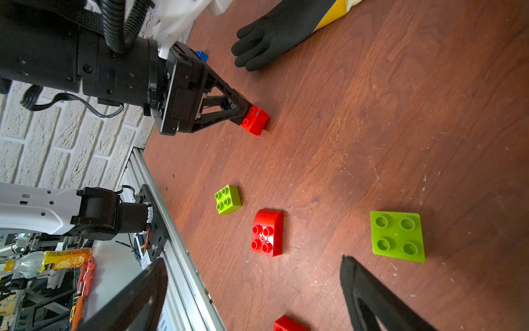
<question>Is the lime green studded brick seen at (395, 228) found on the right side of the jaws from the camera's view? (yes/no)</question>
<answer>Yes.</answer>
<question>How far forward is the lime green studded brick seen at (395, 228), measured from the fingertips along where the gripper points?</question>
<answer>1.7 inches.</answer>
